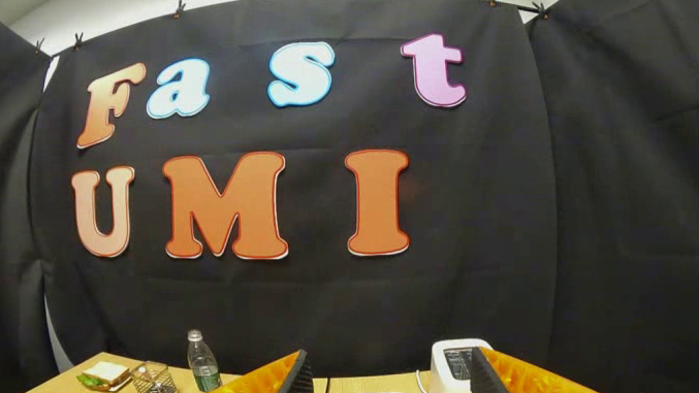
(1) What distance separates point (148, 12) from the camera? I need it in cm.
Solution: 99.0 centimeters
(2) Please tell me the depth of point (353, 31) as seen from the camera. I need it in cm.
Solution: 88.0 centimeters
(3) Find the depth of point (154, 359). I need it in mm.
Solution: 747 millimeters
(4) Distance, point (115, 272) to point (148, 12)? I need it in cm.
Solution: 115.4 centimeters
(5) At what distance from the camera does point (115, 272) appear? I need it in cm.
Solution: 76.9 centimeters
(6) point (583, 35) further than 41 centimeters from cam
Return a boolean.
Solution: True
